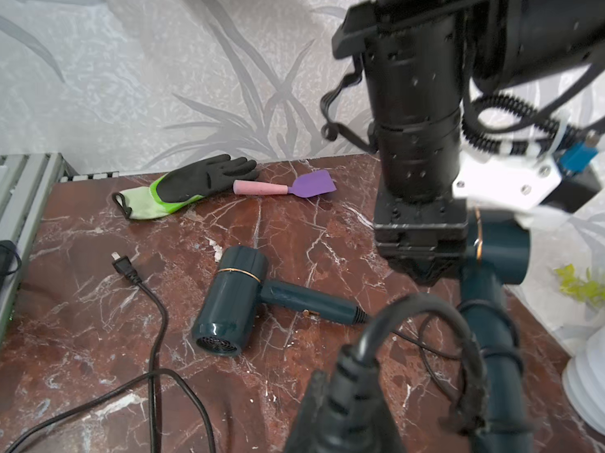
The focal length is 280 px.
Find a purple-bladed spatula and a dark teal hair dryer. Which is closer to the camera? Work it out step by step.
Purple-bladed spatula: pixel (313, 184), depth ~ 57.7 cm
Dark teal hair dryer: pixel (241, 288), depth ~ 34.6 cm
Depths: 34.6 < 57.7
Closer: dark teal hair dryer
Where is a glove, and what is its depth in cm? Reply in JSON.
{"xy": [208, 176], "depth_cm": 53.1}
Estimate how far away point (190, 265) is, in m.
0.42
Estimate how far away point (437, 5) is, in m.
0.13
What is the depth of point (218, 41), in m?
0.52
